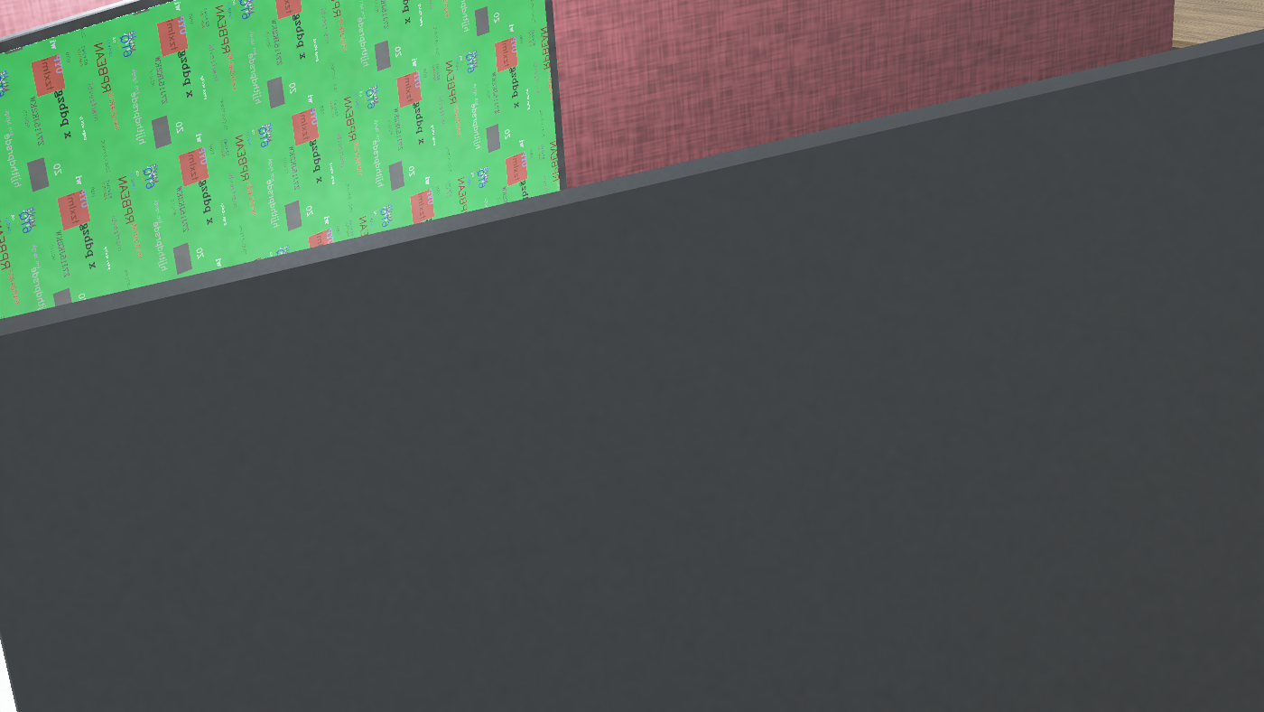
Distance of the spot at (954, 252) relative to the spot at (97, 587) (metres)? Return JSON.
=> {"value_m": 0.54}
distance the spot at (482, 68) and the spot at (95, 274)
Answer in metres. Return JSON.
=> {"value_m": 0.40}
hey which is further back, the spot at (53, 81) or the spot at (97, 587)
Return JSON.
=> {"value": "spot at (53, 81)"}
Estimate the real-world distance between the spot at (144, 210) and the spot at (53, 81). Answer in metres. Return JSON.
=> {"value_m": 0.13}
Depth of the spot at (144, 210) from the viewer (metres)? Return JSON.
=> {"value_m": 1.73}
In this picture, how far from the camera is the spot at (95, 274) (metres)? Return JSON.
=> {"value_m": 1.72}
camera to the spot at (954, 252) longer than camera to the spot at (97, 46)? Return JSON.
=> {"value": false}
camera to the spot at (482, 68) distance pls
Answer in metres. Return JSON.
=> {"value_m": 1.93}
